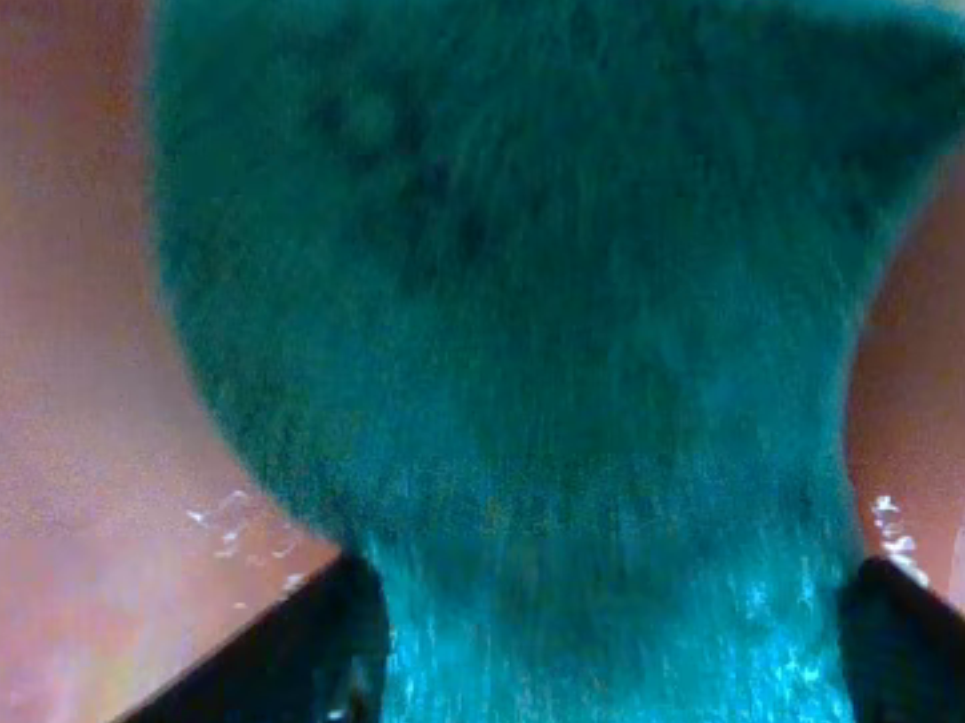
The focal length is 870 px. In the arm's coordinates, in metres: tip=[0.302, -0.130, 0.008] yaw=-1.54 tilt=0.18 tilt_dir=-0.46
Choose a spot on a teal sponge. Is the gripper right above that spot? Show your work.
Teal sponge: at (553, 214)
Going straight down, the gripper lands at: (602, 600)
Offset right in the image ≈ -0.005 m
Offset up in the image ≈ 0.044 m
Image right, in the arm's axes = (cos(yaw), sin(yaw)) = (cos(-1.54), sin(-1.54)) = (0.031, -1.000)
Image up, in the arm's axes = (-sin(yaw), cos(yaw)) = (1.000, 0.031)
Move = offset right * image right + offset up * image up = -0.005 * (0.031, -1.000) + 0.044 * (1.000, 0.031) = (0.044, 0.006) m
New position = tip + move = (0.302, -0.130) + (0.044, 0.006) = (0.346, -0.124) m
Distance to move = sqrt(0.044^2 + 0.006^2) = 0.044 m
Lined up (within 0.02 m)? 0.044 >= 0.02, so no
